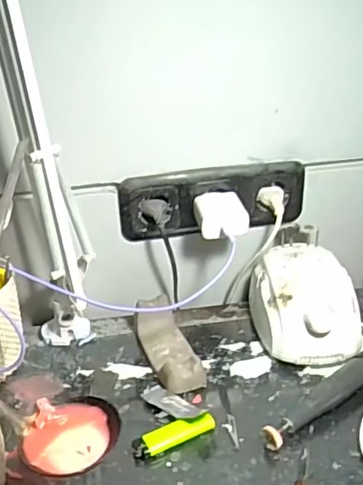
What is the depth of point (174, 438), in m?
0.506
